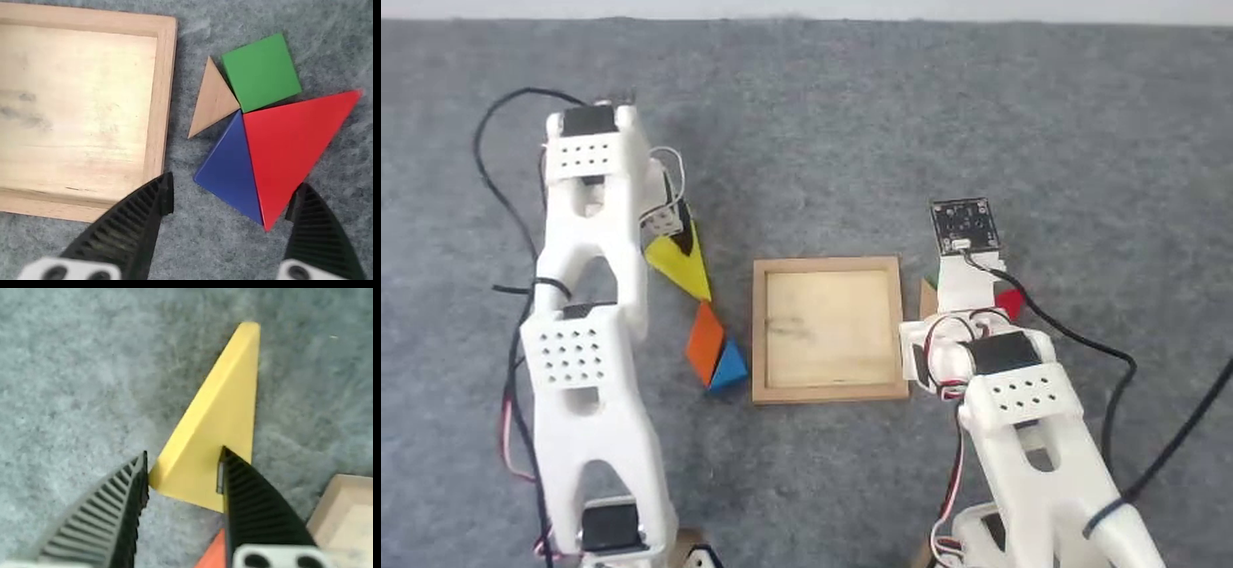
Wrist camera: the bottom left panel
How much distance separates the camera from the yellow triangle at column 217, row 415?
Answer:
11.4 cm
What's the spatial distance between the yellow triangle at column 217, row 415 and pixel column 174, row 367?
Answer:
2.3 cm
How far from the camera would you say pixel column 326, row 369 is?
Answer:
11.7 cm
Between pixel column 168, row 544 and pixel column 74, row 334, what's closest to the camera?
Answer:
Pixel column 74, row 334
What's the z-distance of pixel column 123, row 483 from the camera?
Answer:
10.6 cm
